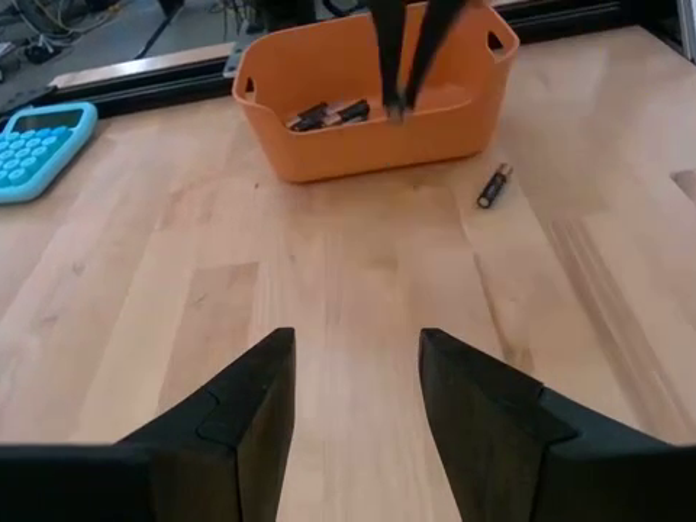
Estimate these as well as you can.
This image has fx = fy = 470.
Q: left/right distance from the fingertips to the orange tray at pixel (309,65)
I need it in millimetres.
A: left 25
Q: Is the orange tray still farther away than 800 mm along the line the tool tip is pointing?
A: no
